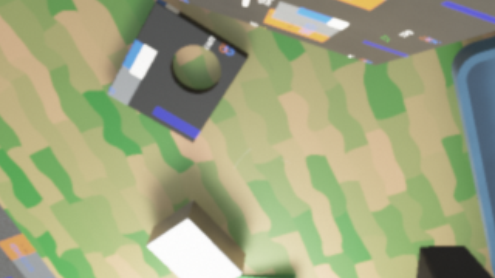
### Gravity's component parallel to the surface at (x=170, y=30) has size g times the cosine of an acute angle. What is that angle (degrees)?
90

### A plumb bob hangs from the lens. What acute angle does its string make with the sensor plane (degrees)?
62

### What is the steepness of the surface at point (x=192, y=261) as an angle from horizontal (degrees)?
0

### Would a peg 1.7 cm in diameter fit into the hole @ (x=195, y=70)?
Yes.

